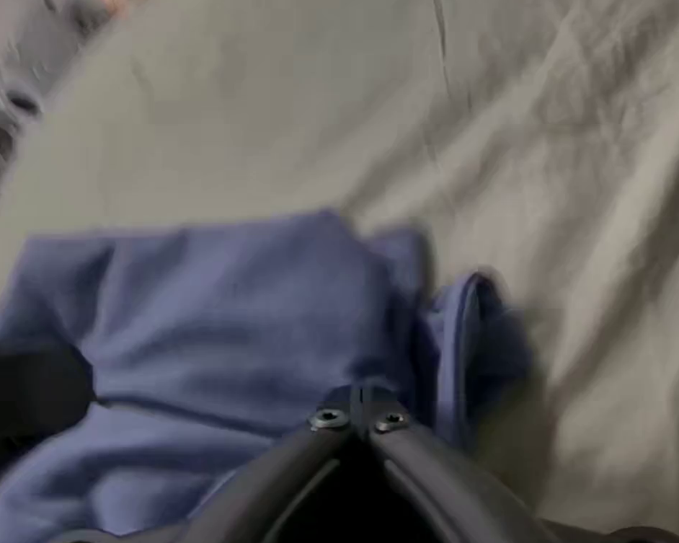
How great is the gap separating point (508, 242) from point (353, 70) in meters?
0.192

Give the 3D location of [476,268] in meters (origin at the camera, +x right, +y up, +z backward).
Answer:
(0.058, 0.000, -0.167)

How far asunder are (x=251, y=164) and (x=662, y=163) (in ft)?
0.910

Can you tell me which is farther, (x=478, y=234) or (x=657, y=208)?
(x=478, y=234)

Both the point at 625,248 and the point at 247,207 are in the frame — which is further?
the point at 247,207

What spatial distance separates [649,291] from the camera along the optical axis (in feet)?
0.407

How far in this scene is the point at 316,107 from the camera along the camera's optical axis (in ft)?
0.947

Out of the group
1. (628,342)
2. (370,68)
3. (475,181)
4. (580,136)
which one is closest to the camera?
(628,342)

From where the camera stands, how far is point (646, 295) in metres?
0.124

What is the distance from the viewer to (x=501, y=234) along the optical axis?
0.164 metres

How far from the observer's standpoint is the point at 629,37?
14.8 cm

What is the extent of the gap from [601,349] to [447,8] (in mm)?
245

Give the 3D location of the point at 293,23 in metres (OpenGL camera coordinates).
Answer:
(-0.054, 0.268, -0.390)

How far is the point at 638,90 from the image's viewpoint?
0.140 metres

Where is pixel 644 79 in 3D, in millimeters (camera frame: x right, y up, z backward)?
(141, 84, -139)

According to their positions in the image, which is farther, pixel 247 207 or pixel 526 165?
pixel 247 207

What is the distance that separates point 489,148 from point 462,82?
2.15 inches

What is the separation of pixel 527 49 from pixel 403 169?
9.9 cm

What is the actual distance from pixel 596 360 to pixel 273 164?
0.246 m

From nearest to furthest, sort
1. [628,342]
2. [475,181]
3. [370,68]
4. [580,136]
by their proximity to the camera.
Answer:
[628,342]
[580,136]
[475,181]
[370,68]

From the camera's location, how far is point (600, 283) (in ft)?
0.432

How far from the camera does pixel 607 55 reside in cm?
15.4

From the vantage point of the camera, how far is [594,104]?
0.153m
